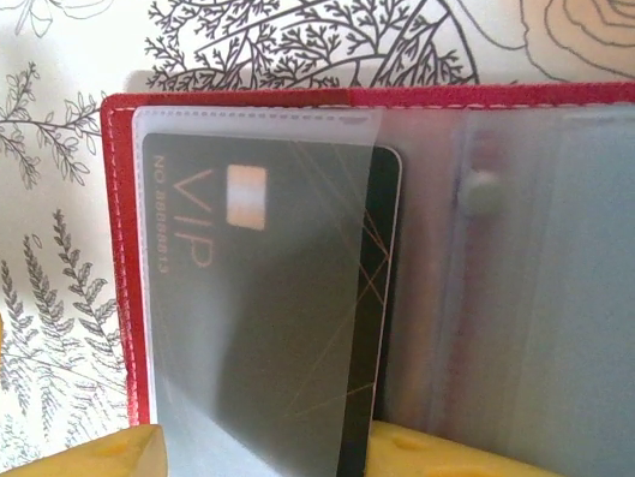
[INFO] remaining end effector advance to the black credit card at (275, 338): 0.4 inches
